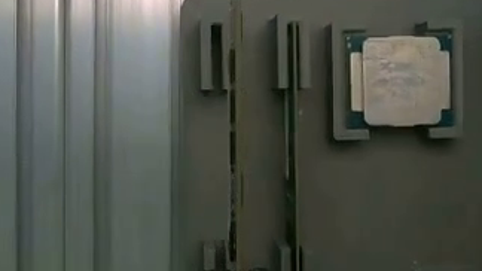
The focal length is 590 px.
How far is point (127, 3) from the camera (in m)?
0.303
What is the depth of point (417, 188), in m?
0.296
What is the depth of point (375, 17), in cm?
29.7
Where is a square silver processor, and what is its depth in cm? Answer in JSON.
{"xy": [400, 76], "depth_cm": 28.3}
